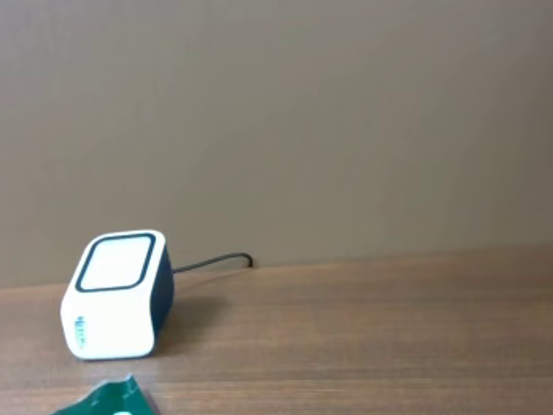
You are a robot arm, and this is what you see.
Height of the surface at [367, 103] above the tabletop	18 centimetres
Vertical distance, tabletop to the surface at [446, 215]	5 centimetres
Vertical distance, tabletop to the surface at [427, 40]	24 centimetres
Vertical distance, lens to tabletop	26 centimetres
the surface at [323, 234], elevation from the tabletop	4 centimetres
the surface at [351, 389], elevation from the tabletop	0 centimetres
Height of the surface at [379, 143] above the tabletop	14 centimetres
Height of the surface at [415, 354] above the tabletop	0 centimetres
